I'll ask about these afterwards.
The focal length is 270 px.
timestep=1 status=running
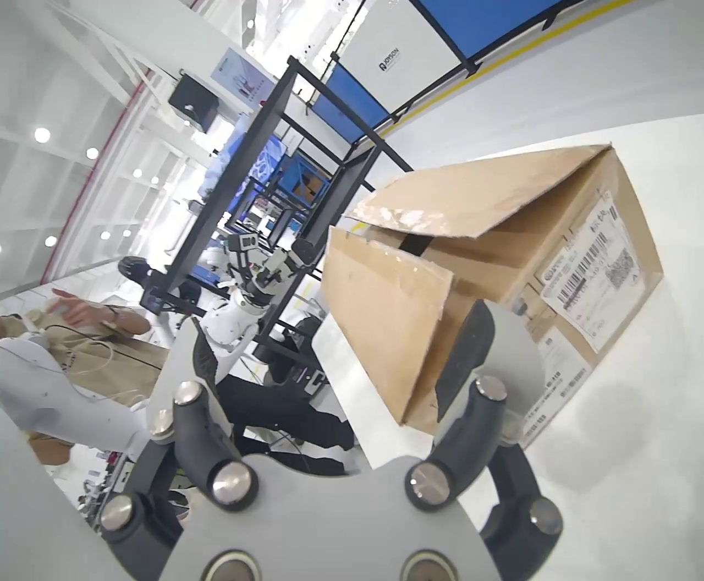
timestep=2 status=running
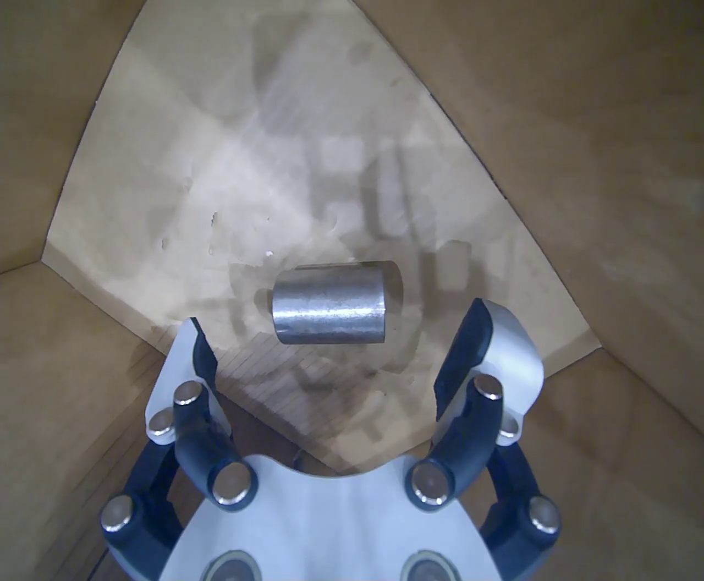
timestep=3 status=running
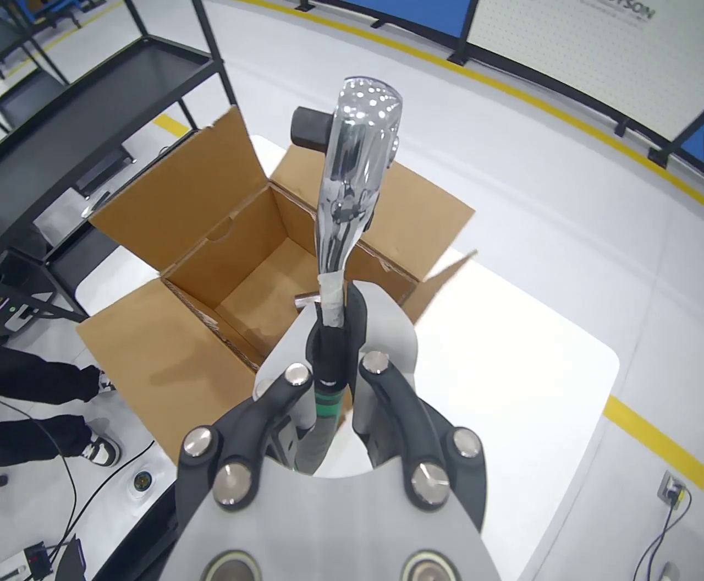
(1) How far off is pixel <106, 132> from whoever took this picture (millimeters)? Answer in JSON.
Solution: {"value_mm": 557}
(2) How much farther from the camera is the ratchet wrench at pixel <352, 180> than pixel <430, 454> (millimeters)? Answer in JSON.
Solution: {"value_mm": 23}
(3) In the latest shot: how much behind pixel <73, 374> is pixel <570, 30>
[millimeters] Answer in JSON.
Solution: {"value_mm": 474}
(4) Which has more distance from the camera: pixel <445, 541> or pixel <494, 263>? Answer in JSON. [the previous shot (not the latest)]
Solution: {"value": "pixel <494, 263>"}
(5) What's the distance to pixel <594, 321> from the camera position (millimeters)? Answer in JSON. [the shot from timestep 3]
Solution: {"value_mm": 1117}
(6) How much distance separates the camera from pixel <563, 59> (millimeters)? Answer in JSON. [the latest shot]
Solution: {"value_mm": 1476}
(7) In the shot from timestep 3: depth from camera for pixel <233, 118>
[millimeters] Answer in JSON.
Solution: {"value_mm": 337}
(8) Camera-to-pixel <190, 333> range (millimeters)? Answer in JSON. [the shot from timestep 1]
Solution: {"value_mm": 101}
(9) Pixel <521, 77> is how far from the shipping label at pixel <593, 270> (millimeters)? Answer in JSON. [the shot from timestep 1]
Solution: {"value_mm": 2286}
